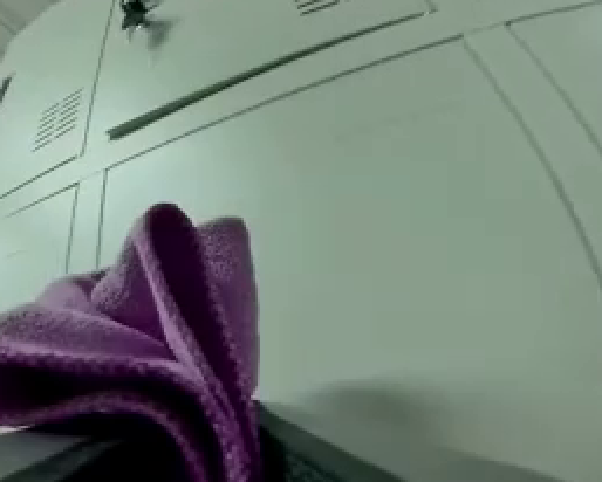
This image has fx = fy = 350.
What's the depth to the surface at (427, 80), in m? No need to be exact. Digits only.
0.19
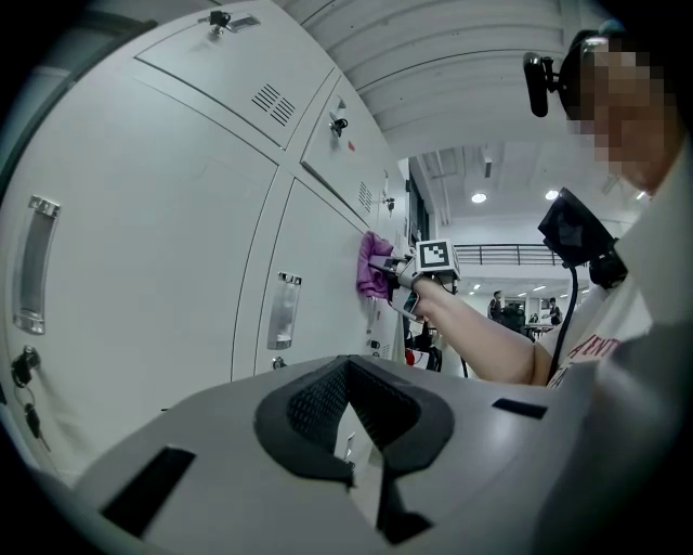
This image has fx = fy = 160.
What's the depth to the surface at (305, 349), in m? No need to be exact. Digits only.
0.26
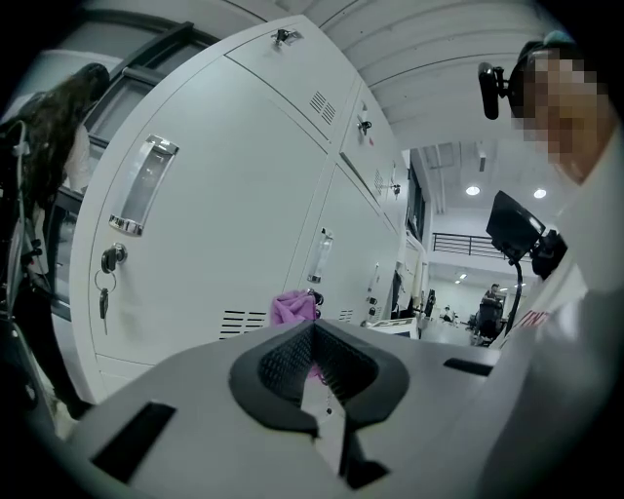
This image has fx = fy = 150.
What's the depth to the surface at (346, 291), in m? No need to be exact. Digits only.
0.38
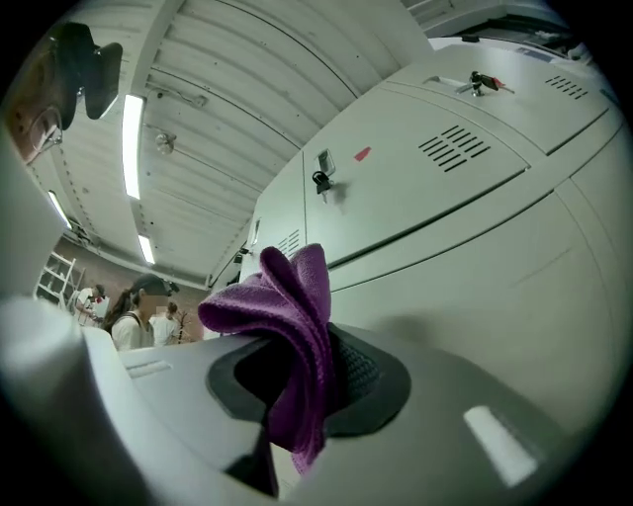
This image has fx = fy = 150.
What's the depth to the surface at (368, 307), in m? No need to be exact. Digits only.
0.14
